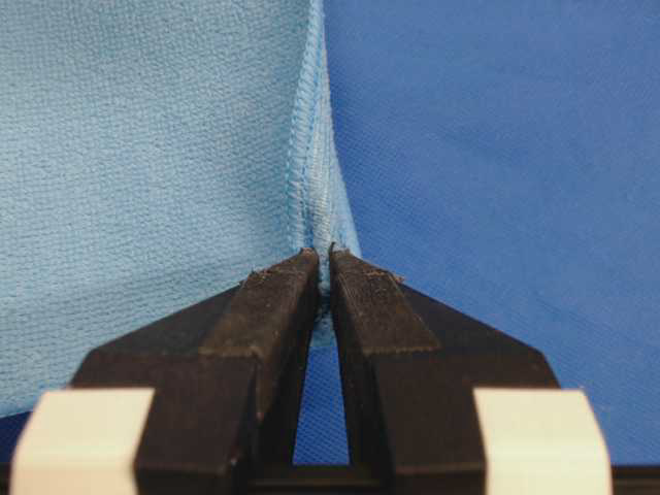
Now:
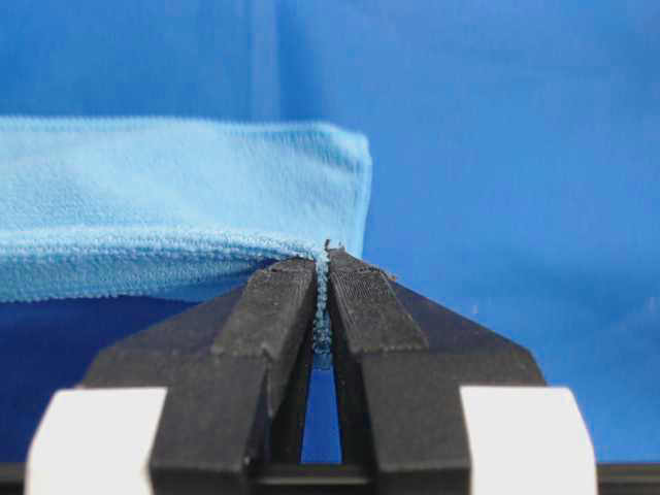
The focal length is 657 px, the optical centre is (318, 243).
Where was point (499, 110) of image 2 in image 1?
out of view
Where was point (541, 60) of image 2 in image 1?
out of view
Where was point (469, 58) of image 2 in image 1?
out of view
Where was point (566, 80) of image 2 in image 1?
out of view
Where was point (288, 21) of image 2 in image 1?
out of view
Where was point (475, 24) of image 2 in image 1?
out of view
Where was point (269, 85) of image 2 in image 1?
out of view
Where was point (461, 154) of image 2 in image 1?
out of view
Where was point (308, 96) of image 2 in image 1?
out of view
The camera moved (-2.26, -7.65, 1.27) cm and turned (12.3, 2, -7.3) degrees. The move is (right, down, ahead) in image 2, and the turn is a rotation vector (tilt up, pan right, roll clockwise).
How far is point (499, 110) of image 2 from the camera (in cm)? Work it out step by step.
In image 1: out of view, so can't triangulate
Depth by eye ≈ 25.9 cm
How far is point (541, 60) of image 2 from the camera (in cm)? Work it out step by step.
In image 1: out of view, so can't triangulate
Depth by eye ≈ 26.9 cm
